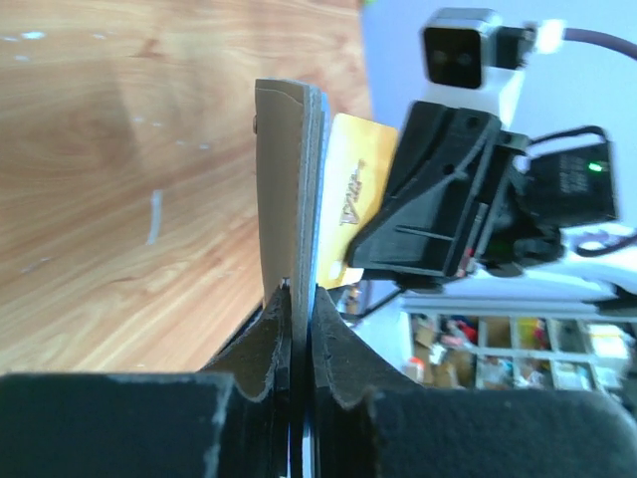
Weighing the surface at <323, 309> against the surface at <195, 82> for camera distance, the nearer is the surface at <323, 309>.
Looking at the surface at <452, 358> and the surface at <594, 97>, what sits nearer the lens is the surface at <594, 97>.
The camera sees the surface at <184, 115> at a depth of 281mm.
Between the surface at <24, 314> and the surface at <494, 349>, the greater distance from the camera belongs to the surface at <494, 349>.
